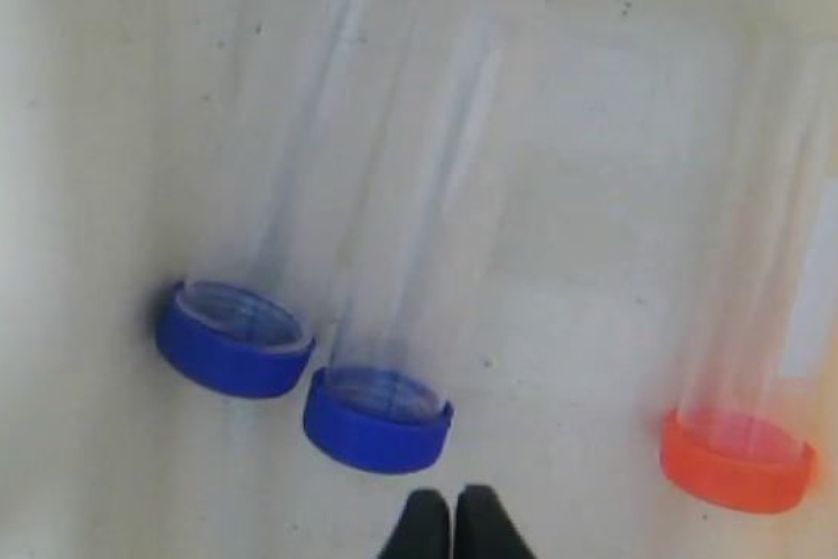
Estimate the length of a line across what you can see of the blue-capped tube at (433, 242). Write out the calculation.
True size ≈ 3.2 cm
Edge pixels: (358, 222), (487, 257)
Size in pixels = √((487 − 358)² + (257 − 222)²) = 134 px
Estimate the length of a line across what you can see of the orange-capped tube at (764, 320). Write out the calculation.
True size ≈ 10.5 cm
Edge pixels: (727, 506), (821, 41)
Size in pixels = √((821 − 727)² + (506 − 41)²) = 474 px
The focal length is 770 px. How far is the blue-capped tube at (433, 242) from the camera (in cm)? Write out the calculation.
Distance from the camera = focal length × true size / size in pixels = 770 × 3.2 / 134 = 18.4 cm
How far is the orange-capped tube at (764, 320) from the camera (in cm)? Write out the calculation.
Distance from the camera = focal length × true size / size in pixels = 770 × 10.5 / 474 = 17.1 cm
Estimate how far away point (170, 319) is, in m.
0.17
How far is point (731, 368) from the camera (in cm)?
19.4
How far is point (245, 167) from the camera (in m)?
0.18
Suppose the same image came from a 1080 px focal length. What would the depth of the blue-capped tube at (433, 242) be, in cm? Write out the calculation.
Distance from the camera = focal length × true size / size in pixels = 1080 × 3.2 / 134 = 25.8 cm
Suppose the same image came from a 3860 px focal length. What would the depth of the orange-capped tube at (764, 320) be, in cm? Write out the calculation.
Distance from the camera = focal length × true size / size in pixels = 3860 × 10.5 / 474 = 85.5 cm
